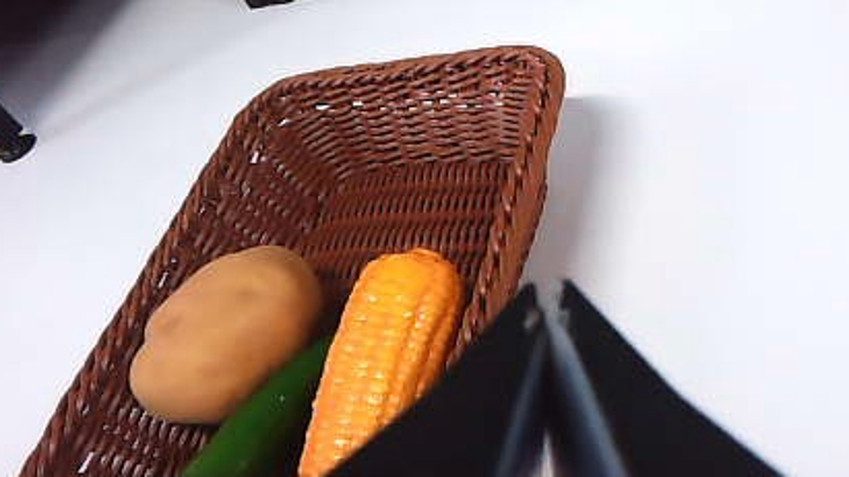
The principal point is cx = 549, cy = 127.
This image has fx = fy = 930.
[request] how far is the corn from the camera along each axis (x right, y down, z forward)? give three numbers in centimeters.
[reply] -6.1, 8.4, 36.2
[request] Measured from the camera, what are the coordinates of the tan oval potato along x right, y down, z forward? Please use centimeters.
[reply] -13.1, 8.0, 40.4
